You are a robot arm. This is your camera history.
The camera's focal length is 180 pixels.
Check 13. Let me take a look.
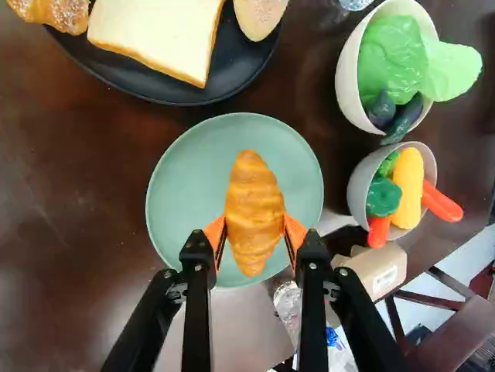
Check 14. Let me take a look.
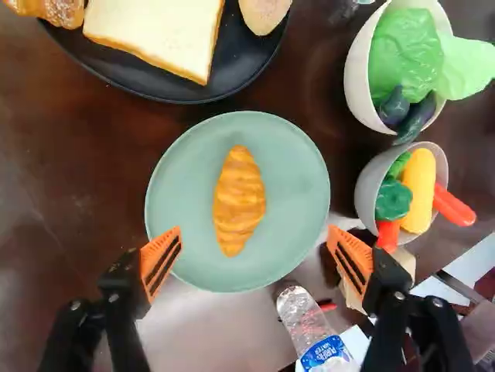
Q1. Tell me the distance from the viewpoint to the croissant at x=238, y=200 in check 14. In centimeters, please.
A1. 21.7 cm

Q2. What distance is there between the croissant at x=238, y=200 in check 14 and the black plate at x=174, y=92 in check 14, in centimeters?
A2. 13.7 cm

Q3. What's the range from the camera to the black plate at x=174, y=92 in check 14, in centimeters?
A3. 20.0 cm

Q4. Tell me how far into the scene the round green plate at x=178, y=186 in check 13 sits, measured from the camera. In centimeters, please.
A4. 23.9 cm

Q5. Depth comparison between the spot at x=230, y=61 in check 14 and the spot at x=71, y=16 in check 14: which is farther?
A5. the spot at x=230, y=61 in check 14

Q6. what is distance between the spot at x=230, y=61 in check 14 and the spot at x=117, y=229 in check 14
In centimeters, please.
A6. 24.0 cm

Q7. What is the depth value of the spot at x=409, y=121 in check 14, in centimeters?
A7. 22.4 cm

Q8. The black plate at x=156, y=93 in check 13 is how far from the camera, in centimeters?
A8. 20.4 cm

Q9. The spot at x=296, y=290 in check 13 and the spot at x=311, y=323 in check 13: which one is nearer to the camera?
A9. the spot at x=311, y=323 in check 13

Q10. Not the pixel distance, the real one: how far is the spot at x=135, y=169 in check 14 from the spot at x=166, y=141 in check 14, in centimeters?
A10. 4.8 cm

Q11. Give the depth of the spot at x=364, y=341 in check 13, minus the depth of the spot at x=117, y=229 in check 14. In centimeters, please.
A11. -13.6 cm

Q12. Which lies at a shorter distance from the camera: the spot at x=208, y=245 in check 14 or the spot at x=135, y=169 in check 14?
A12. the spot at x=135, y=169 in check 14

